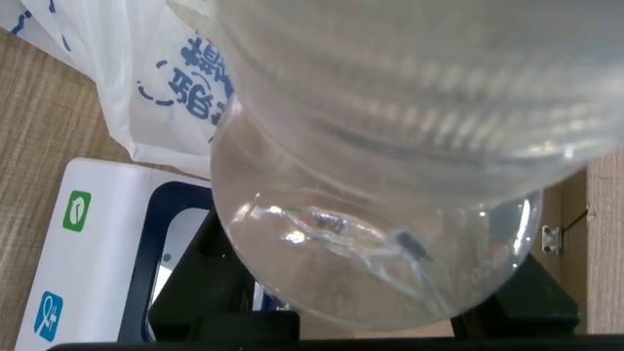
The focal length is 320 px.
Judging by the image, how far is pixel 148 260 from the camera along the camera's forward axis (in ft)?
0.49

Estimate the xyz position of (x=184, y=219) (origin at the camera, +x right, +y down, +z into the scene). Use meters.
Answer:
(-0.065, 0.024, 0.164)

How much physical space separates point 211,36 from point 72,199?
0.467 ft

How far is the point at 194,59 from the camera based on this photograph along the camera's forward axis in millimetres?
219

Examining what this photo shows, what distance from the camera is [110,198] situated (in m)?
0.14

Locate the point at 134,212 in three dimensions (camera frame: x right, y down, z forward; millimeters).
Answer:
(-81, 18, 146)

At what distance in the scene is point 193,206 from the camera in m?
0.17

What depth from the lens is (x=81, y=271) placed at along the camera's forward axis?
0.468ft

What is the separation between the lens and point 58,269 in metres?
0.15

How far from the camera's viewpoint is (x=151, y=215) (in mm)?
151

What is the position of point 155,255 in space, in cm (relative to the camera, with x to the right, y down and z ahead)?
(-7.5, 4.0, 15.3)

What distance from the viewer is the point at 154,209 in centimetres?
15.2

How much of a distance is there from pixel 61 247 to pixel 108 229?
0.112ft

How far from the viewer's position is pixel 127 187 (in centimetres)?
14.6

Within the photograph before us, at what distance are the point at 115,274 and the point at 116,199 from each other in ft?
0.11
